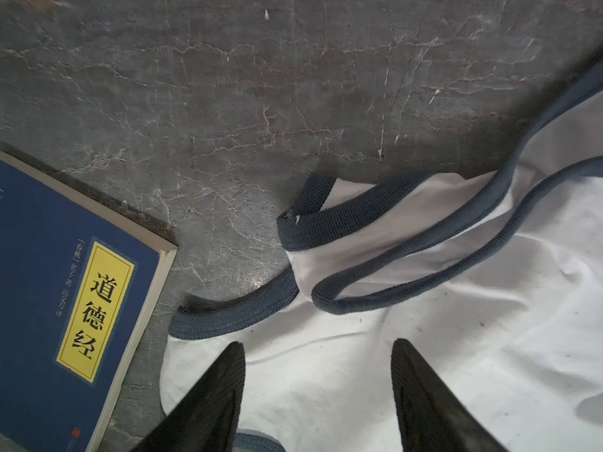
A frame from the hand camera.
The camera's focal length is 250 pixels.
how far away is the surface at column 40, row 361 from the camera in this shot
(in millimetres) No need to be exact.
196 mm

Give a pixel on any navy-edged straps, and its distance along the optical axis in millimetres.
column 389, row 257, 141 mm

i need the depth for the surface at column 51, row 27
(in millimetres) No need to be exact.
160 mm

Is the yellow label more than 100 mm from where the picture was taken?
yes

